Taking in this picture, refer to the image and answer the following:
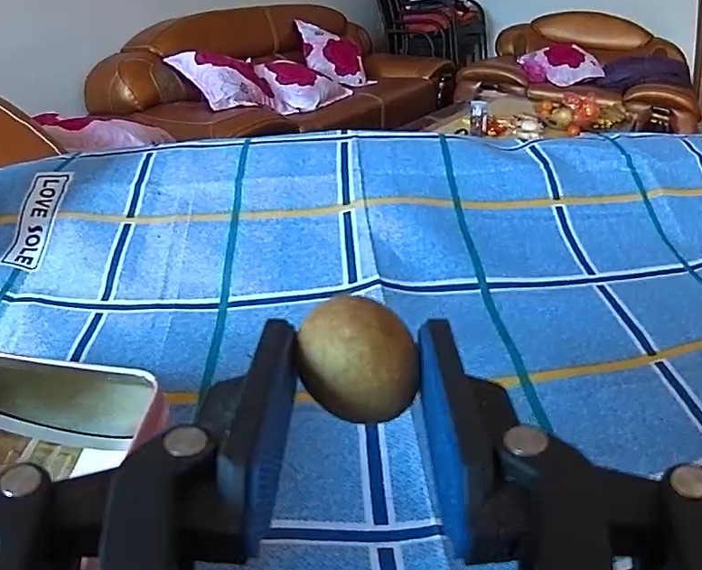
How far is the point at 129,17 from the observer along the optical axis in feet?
7.640

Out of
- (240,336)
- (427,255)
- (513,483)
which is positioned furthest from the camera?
(427,255)

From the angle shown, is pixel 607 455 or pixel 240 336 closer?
pixel 607 455

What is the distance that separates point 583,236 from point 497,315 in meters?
0.114

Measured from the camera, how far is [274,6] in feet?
9.528

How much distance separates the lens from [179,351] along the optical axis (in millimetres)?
286

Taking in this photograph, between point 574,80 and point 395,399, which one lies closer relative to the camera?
point 395,399

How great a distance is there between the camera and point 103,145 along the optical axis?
129.3 centimetres

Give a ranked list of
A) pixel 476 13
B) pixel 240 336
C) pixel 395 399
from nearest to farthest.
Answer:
pixel 395 399
pixel 240 336
pixel 476 13

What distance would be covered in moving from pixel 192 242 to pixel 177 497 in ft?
0.994

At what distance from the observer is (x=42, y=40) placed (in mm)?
1978

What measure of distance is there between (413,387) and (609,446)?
152 millimetres

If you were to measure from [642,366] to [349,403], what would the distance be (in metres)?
0.213

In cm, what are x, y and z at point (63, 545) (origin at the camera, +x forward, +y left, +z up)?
(6.9, 4.3, -4.1)

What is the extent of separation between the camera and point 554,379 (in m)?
0.260

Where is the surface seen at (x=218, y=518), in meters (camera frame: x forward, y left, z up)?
(0.074, 0.019, -0.034)

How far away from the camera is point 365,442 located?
0.234m

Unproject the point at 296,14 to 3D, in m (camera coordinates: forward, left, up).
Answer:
(3.016, 0.332, 1.606)

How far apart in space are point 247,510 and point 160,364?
0.220 m

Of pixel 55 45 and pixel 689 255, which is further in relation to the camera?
pixel 55 45

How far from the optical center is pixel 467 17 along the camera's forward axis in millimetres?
3641

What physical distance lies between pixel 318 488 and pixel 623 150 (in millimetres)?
366

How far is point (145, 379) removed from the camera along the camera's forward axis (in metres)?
0.200
